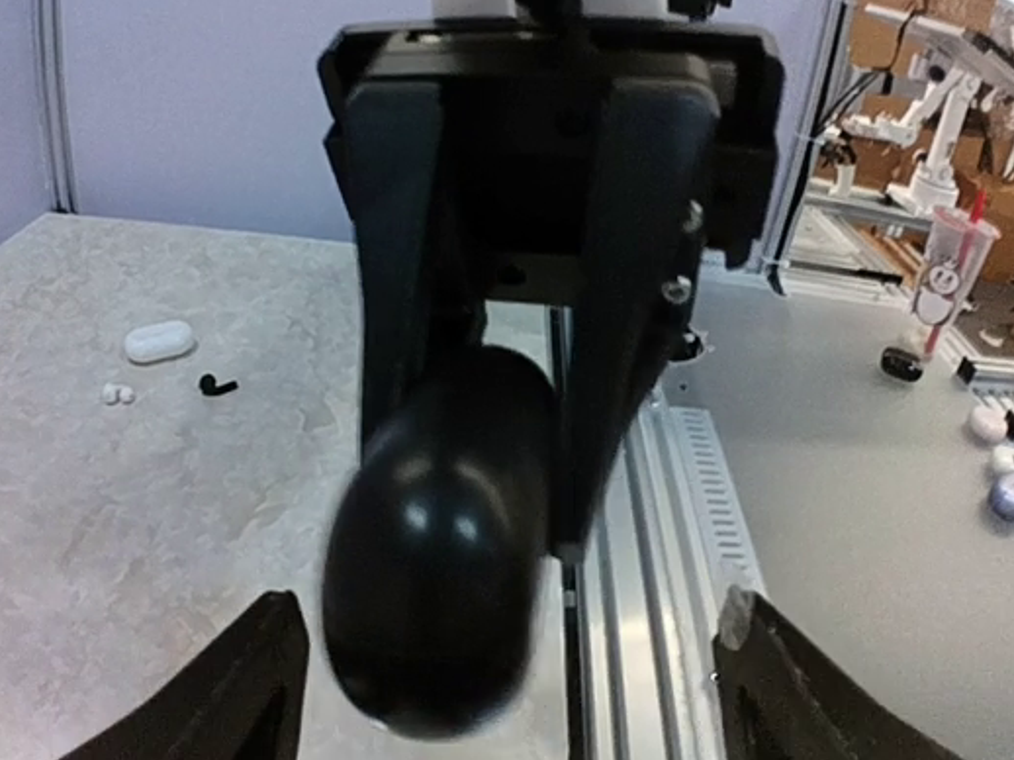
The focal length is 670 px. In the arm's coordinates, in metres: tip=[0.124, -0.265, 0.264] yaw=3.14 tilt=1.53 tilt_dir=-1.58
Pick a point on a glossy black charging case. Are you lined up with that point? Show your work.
Glossy black charging case: at (433, 555)
Spot straight below the gripper: (509, 634)
Error right in the image ≈ -0.012 m
Error up in the image ≈ -0.017 m, after correcting for the viewing angle (in raw pixels, the point is above the landing spot)
Image right, in the arm's axes = (cos(yaw), sin(yaw)) = (cos(3.14), sin(3.14)) = (-1.000, 0.002)
Image up, in the arm's axes = (-sin(yaw), cos(yaw)) = (-0.002, -1.000)
Move = error right × image right + error up × image up = -0.012 × (-1.000, 0.002) + (-0.017) × (-0.002, -1.000) = (0.012, 0.017) m
Target = tip + move = (0.124, -0.265) + (0.012, 0.017) = (0.136, -0.248) m
Distance to move = √(0.012² + 0.017²) = 0.021 m
Lined up (within 0.02 m)? 0.021 ≥ 0.02, so no
